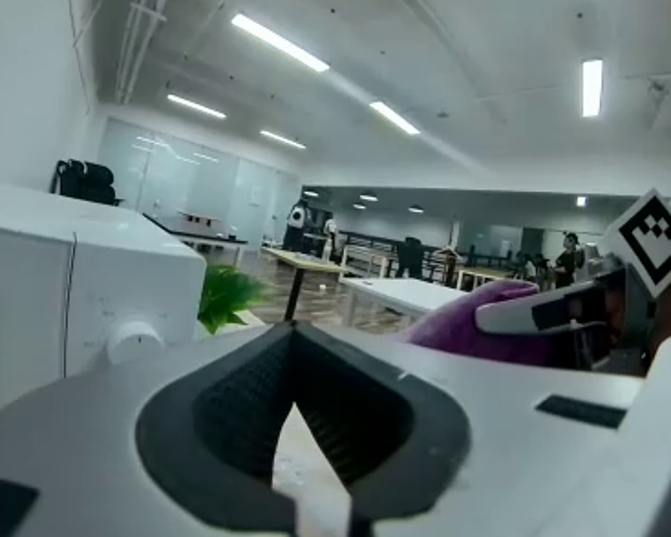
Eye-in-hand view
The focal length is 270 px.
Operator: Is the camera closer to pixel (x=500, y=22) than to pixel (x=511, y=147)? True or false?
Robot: true
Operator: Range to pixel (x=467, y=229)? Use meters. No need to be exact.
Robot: 5.3
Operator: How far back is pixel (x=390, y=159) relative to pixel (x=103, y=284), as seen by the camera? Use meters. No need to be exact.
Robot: 5.1
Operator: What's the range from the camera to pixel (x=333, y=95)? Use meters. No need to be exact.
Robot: 4.4
